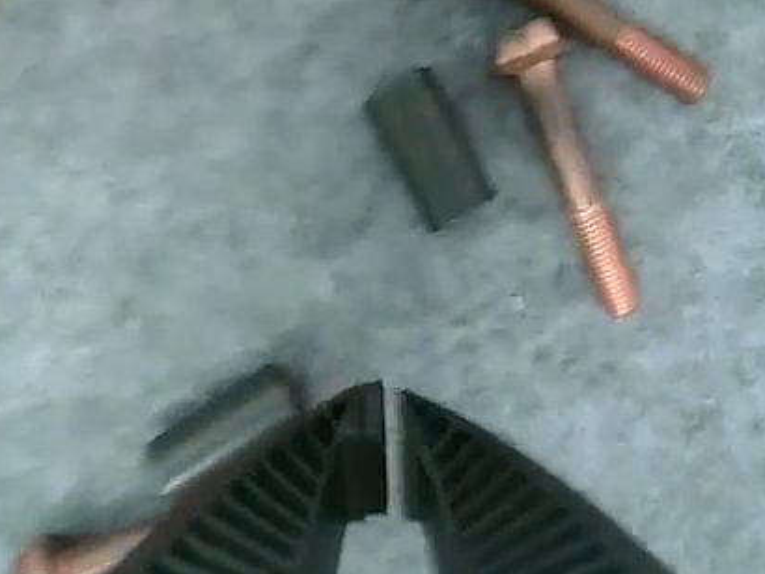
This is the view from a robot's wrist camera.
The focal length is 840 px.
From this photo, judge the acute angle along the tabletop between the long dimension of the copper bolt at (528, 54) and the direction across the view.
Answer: About 63 deg
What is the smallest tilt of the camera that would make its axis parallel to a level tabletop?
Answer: About 82 deg
